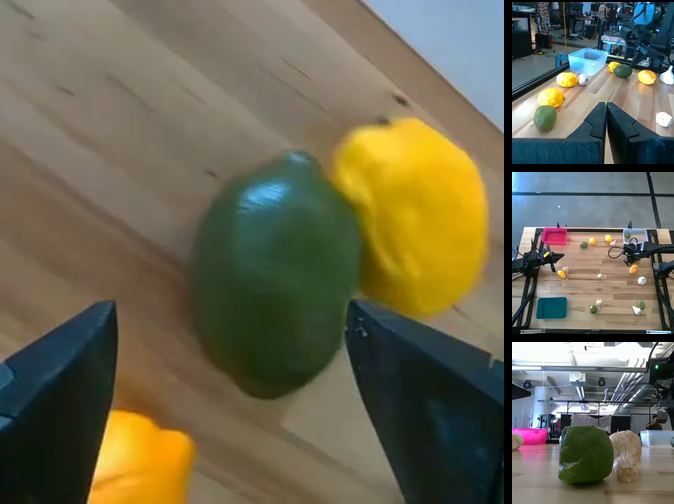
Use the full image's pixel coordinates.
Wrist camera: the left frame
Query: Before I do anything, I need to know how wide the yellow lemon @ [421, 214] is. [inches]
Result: around 1.6 in
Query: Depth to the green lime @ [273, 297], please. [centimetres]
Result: around 13.7 cm
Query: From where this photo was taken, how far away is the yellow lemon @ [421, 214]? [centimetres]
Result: around 14.3 cm
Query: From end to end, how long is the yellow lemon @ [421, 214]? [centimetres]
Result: around 6.4 cm
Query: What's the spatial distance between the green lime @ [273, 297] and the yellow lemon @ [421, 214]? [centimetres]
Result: around 5.1 cm
